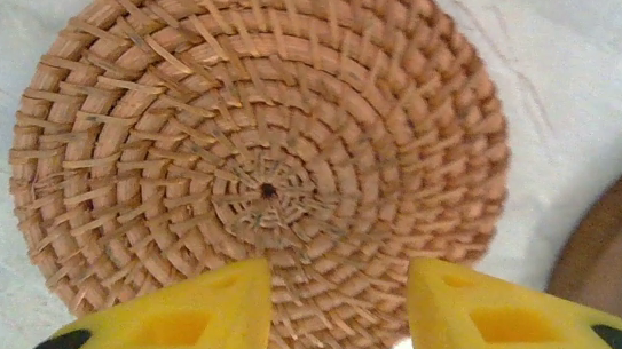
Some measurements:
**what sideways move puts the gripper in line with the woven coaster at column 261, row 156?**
Looks like 0.017 m to the left.

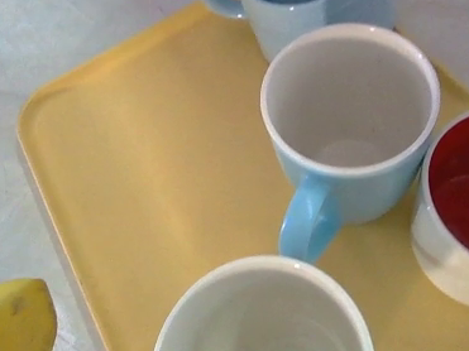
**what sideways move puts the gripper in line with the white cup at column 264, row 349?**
Looks like 0.015 m to the left.

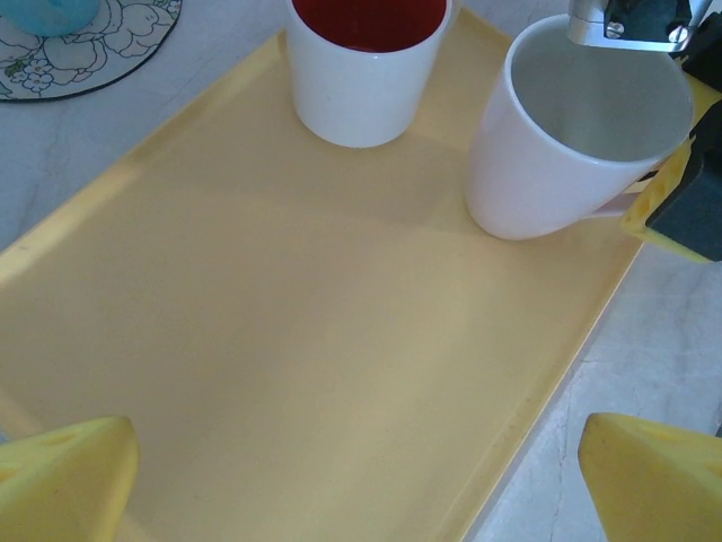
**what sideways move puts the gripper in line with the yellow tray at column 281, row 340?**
Looks like 0.040 m to the left.

